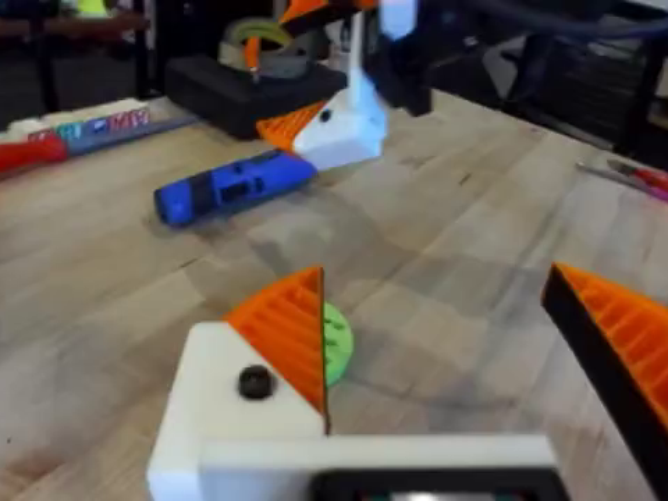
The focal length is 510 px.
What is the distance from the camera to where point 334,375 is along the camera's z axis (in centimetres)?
35.2

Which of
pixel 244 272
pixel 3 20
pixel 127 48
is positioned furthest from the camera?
pixel 127 48

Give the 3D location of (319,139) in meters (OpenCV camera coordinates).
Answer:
(-0.010, -0.075, 0.346)

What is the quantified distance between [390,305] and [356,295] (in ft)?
0.099

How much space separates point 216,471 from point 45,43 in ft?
2.711

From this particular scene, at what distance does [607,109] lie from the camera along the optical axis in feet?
4.717

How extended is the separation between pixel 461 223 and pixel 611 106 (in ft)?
3.613

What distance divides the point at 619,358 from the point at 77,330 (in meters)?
0.338

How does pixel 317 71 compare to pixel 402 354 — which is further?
pixel 317 71

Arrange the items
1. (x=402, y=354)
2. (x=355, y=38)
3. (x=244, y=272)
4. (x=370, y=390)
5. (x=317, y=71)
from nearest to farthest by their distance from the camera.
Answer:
(x=355, y=38) < (x=370, y=390) < (x=402, y=354) < (x=244, y=272) < (x=317, y=71)

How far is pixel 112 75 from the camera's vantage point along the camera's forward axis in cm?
315.8

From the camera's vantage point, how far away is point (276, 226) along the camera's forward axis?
512 mm

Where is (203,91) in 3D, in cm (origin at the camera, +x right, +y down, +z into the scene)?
(-17.0, -20.8, 65.8)

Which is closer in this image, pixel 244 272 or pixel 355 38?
pixel 355 38

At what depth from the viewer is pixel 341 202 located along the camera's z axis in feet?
1.897

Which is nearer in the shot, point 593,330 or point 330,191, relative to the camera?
point 593,330

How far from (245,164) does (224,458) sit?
0.446 m

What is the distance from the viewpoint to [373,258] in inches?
19.64

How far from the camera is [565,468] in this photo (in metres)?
0.345

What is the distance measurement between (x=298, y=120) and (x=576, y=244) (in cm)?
39.8

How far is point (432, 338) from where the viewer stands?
421mm

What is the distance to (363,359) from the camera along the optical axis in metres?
0.386

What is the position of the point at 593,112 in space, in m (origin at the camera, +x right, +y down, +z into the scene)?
(0.727, -0.388, 1.457)
